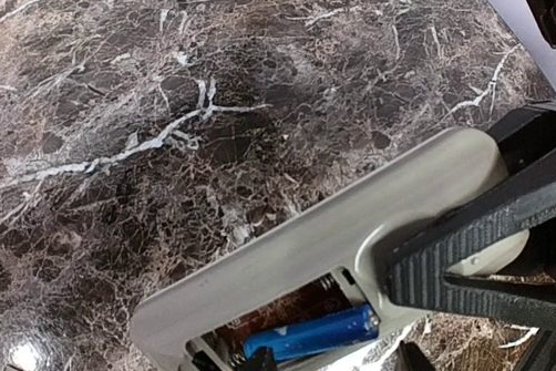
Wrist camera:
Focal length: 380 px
the blue battery near 356,325 distance from fingertips = 1 centimeter
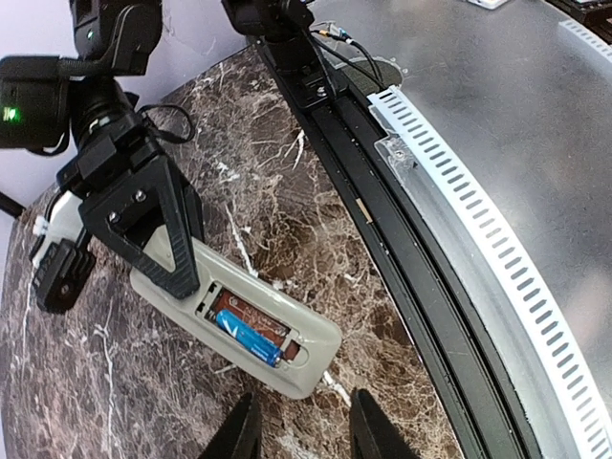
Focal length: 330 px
the blue battery near 260,346 distance from fingertips = 8 centimeters
